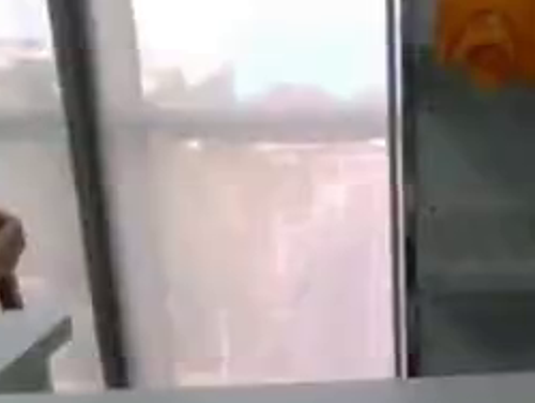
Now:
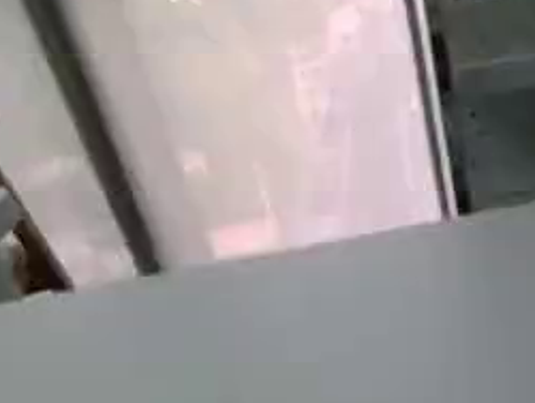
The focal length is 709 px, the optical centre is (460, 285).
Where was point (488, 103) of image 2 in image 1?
[446, 301]
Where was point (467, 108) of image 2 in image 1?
[428, 298]
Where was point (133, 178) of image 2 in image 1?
[122, 310]
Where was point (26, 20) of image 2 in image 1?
[67, 164]
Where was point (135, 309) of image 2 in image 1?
out of view
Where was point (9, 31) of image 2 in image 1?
[49, 170]
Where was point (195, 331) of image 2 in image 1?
out of view
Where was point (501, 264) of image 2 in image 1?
out of view
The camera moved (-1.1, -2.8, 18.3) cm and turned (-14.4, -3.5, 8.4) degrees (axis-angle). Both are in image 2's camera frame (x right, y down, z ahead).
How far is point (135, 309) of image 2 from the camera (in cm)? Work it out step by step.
Match in image 1: out of view, so can't triangulate
Estimated depth ≈ 33.6 cm
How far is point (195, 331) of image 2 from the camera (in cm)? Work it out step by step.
Match in image 1: out of view, so can't triangulate
Estimated depth ≈ 31.3 cm
